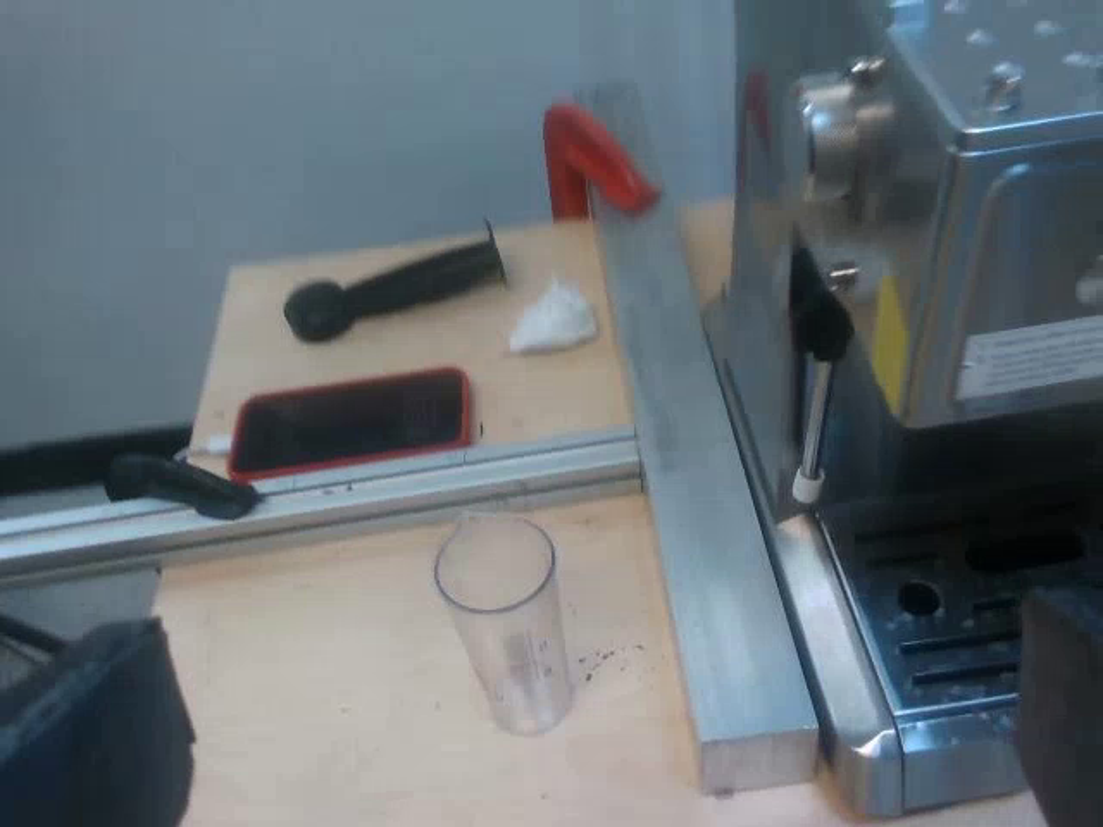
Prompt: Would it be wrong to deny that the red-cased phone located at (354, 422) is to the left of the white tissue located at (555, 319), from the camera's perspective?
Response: yes

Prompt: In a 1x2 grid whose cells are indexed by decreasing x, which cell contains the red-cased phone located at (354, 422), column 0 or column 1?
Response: column 1

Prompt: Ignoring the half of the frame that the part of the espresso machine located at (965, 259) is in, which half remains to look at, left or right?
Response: left

